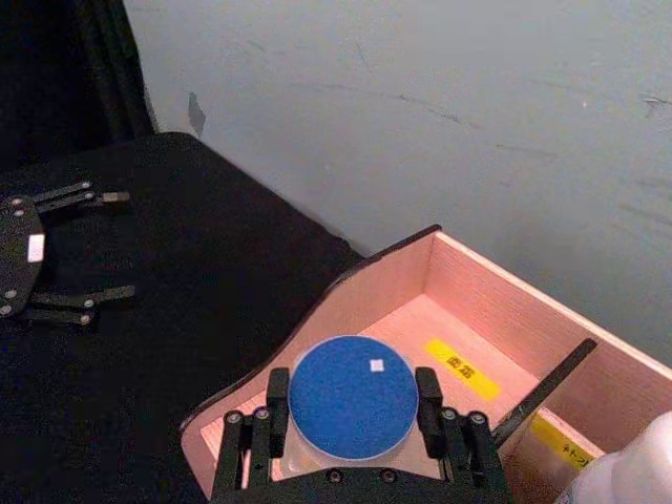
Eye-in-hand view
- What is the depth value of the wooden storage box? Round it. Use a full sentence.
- From the look of it, the wooden storage box is 0.26 metres from the camera.
